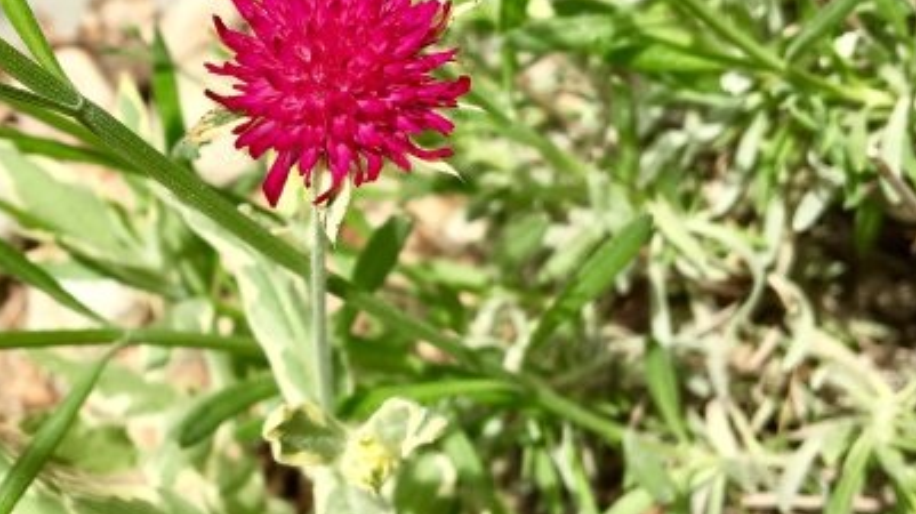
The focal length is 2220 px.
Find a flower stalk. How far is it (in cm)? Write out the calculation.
Pixel: (320, 307)
Opposite edges: (314, 204), (325, 414)
Size in the image = sqrt((325 - 314)**2 + (414 - 204)**2) = 210 px
Actual size ~ 2.5 cm
Distance = focal length * actual size / size in the image = 2220 * 2.5 / 210 = 26.4 cm
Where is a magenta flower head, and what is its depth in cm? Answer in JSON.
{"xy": [336, 69], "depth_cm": 25.2}
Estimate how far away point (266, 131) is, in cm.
25.0
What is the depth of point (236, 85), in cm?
26.0
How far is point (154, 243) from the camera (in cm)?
38.3
